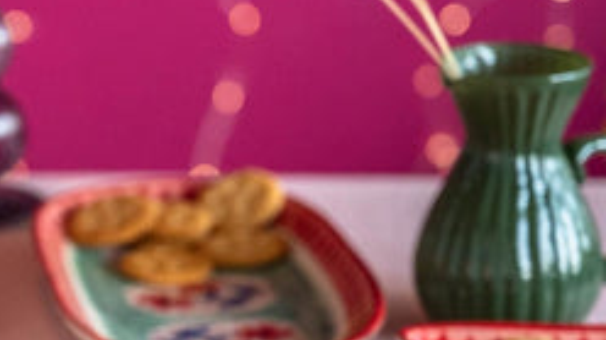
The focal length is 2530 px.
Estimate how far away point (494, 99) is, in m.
0.936
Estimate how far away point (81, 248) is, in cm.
107.6
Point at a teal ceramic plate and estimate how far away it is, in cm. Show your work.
Location: (216, 309)
Edges: (50, 284), (382, 319)
Span in pixels = √((382 − 50)² + (319 − 284)²) = 334 px
True span ≈ 13.3 cm
Depth = focal length × true span ÷ span in pixels = 2530 × 13.3 ÷ 334 = 100.7 cm
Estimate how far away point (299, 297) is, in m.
1.027
